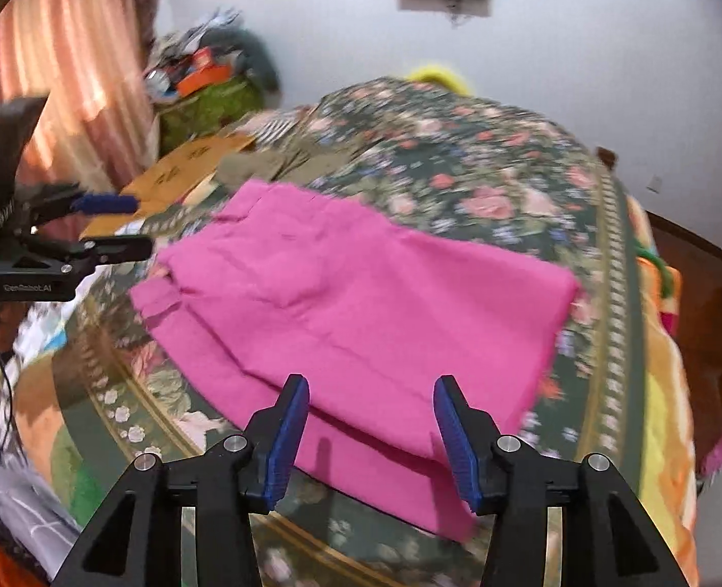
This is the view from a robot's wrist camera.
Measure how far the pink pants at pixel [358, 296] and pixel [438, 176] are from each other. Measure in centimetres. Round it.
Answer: 24
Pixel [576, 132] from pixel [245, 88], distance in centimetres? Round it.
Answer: 174
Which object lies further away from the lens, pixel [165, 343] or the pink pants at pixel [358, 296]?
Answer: pink pants at pixel [358, 296]
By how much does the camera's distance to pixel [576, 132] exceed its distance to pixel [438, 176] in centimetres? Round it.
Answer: 73
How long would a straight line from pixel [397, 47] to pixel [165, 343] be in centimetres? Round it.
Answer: 158
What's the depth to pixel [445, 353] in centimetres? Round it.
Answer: 21
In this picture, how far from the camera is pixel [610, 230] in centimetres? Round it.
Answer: 31
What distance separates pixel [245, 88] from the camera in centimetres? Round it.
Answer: 140
